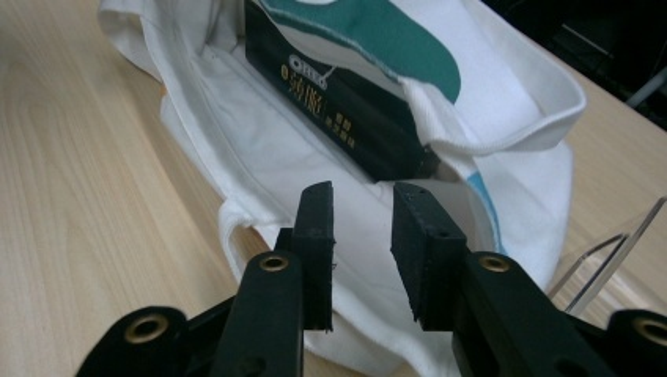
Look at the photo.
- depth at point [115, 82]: 0.260 metres.
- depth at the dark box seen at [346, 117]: 0.240 metres.
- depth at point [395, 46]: 0.204 metres.
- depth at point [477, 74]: 0.229 metres.
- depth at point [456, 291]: 0.077 metres.
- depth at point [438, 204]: 0.090 metres.
